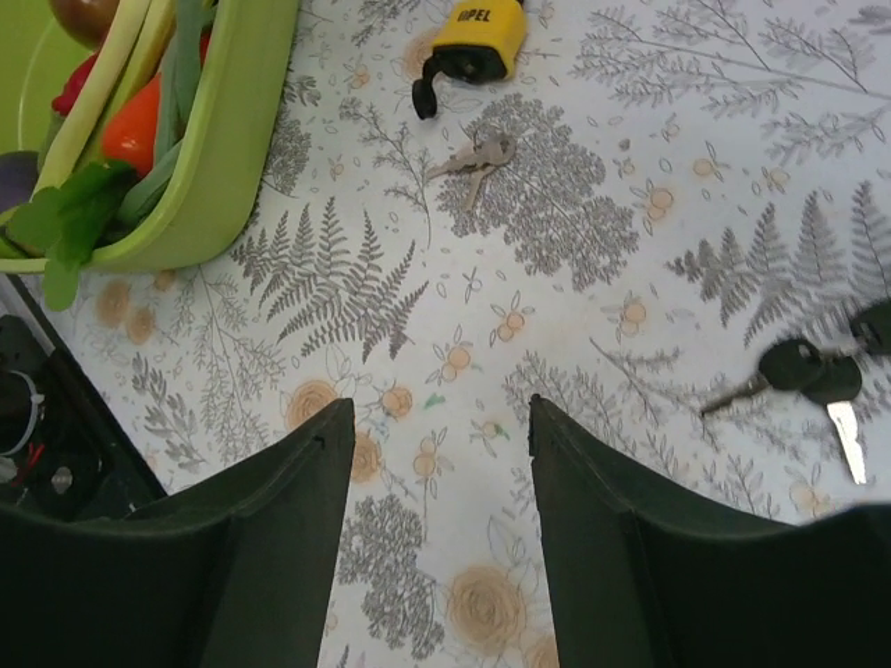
Question: Using the plain keys as the anchor, which vertical direction in the image is the padlock? Answer up or down. Format: JSON
Answer: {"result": "up"}

Question: Please indicate whether the plain keys is to the left or right of the robot's gripper in the image. Format: JSON
Answer: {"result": "right"}

Question: Is the padlock left of the claw? Format: JSON
Answer: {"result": false}

